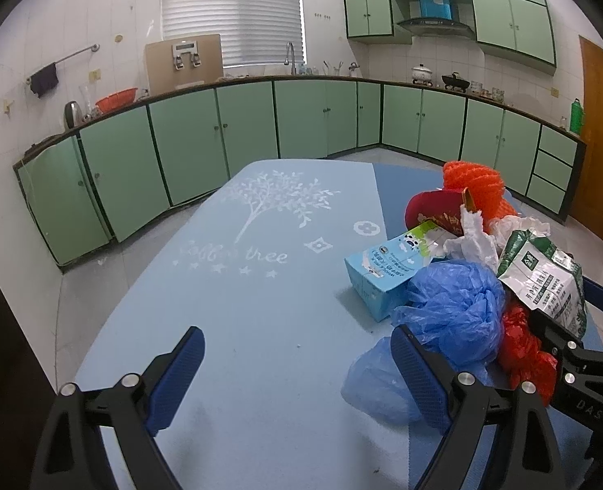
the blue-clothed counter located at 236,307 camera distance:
205 mm
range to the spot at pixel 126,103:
966 mm
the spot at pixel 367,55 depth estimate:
2443 mm
